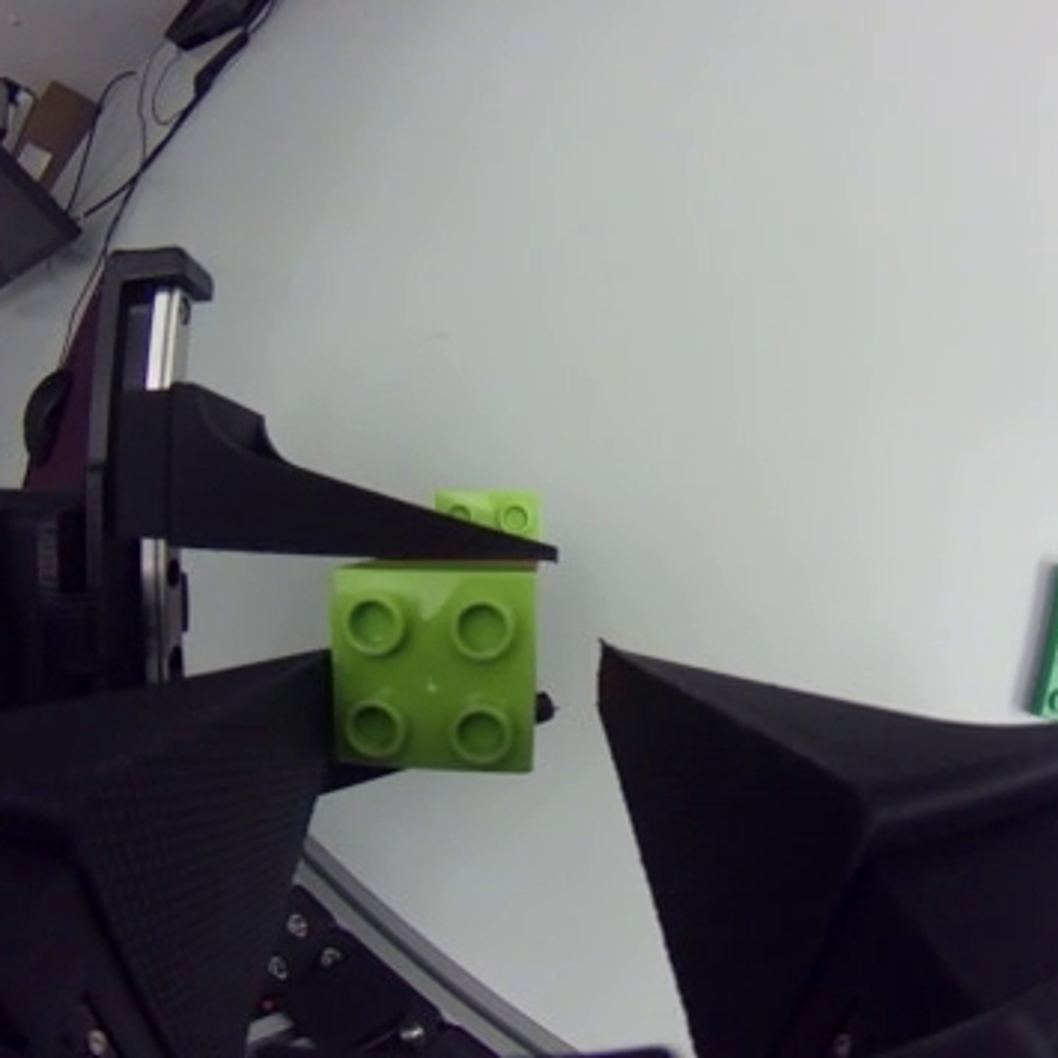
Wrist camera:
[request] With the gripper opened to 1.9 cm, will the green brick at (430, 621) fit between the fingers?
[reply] Nope
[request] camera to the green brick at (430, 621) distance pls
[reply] About 10.2 cm
